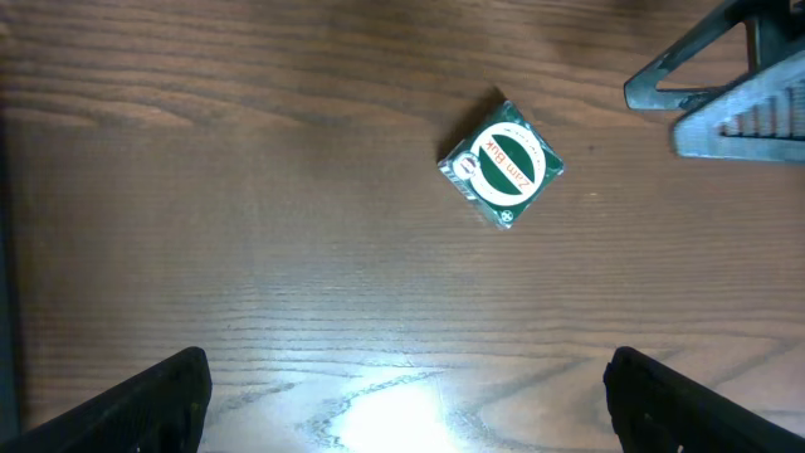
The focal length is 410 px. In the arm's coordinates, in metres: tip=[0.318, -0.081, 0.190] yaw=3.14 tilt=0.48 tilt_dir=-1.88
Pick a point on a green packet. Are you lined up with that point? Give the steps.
Green packet: pixel (501, 165)
Where the gripper would land: (361, 273)
Gap right in the image ≈ 0.092 m
Gap up in the image ≈ 0.076 m
Image right, in the arm's axes = (cos(yaw), sin(yaw)) = (cos(3.14), sin(3.14)) = (-1.000, 0.002)
Image up, in the arm's axes = (-sin(yaw), cos(yaw)) = (-0.002, -1.000)
Move = gap right · image right + gap up · image up = 0.092 · (-1.000, 0.002) + 0.076 · (-0.002, -1.000) = (-0.092, -0.076) m
Target = tip + move = (0.318, -0.081) + (-0.092, -0.076) = (0.226, -0.157) m
Distance to move = √((-0.092)² + (-0.076)²) = 0.119 m
Lined up (within 0.02 m)? 0.119 ≥ 0.02, so no
